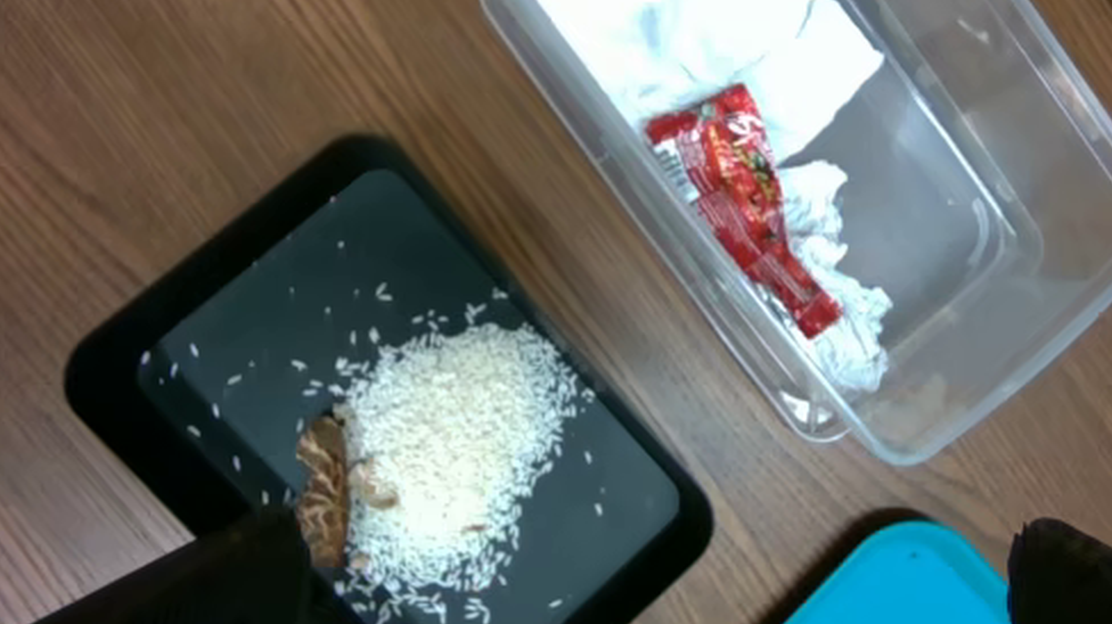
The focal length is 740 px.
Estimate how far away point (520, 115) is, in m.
0.400
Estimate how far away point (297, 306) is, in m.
0.378
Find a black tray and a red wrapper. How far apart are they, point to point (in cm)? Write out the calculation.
Black tray: at (349, 231), depth ≈ 38.3 cm
Red wrapper: at (709, 140), depth ≈ 37.8 cm
Difference in the image plane ≈ 19.2 cm
Depth difference = 38.3 - 37.8 = 0.5 cm
Straight-line distance = √(difference in the image plane² + depth difference²) = √(19.2² + 0.5²) = 19.2 cm
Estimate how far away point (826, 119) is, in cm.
41.3
